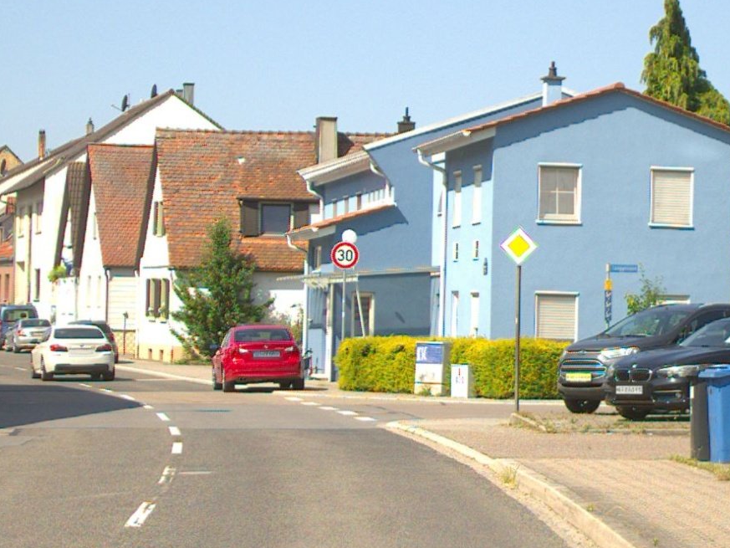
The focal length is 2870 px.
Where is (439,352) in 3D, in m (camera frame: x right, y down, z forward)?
(1.54, 1.62, 59.43)

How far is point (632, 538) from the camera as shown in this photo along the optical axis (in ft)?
61.0

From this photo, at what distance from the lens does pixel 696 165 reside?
206 ft

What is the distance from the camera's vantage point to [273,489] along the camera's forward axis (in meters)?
25.1

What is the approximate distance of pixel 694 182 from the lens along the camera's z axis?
62741 millimetres

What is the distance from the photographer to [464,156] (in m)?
71.8

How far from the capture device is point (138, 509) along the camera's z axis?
22.4 m

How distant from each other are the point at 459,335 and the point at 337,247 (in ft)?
58.0

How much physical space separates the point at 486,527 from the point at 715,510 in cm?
163

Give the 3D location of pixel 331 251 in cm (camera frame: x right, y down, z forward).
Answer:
(-90, -61, 7667)

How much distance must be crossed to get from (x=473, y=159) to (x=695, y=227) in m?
7.04

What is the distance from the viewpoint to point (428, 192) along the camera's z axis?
7235cm

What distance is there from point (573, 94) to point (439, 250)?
5229mm

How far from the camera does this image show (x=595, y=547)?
1863cm

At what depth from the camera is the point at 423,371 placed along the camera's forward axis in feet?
196

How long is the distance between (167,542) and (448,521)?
2639 millimetres

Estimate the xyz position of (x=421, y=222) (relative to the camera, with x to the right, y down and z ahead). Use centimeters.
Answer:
(143, -128, 7237)
